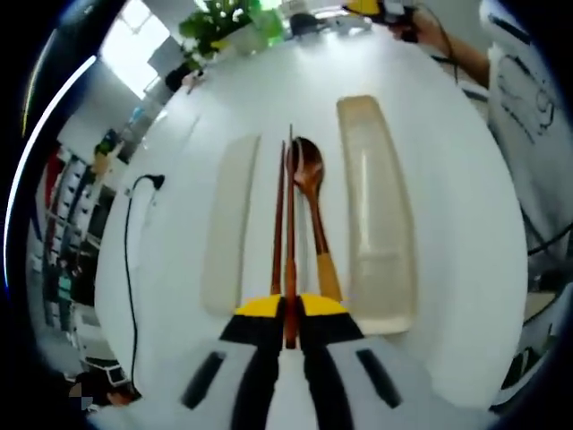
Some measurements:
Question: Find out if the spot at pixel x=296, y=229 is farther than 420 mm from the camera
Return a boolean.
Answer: False

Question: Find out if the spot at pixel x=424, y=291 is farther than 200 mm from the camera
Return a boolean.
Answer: False

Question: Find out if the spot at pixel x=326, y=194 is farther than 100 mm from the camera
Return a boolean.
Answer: True

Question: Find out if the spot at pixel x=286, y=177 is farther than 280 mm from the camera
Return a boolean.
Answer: False

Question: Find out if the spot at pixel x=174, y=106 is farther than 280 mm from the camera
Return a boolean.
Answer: True

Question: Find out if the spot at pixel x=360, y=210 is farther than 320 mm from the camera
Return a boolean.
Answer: False

